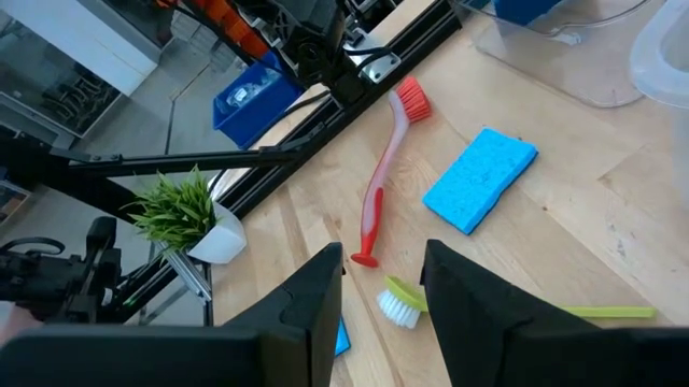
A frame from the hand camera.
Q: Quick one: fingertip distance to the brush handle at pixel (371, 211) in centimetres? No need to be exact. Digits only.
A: 28
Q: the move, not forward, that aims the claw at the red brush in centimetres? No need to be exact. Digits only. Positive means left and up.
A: [-7, 1]
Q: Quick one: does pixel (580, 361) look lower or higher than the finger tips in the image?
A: lower
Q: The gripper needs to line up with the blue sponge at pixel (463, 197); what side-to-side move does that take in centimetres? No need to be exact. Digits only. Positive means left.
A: -10
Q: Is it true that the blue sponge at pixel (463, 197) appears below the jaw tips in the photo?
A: no
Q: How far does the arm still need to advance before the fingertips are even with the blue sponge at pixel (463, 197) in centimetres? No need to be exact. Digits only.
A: 22
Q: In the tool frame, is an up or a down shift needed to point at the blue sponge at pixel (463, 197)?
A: down
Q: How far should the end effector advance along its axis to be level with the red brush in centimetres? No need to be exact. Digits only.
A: 36
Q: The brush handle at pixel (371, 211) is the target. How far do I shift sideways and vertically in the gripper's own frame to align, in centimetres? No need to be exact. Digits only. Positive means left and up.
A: [-2, -10]
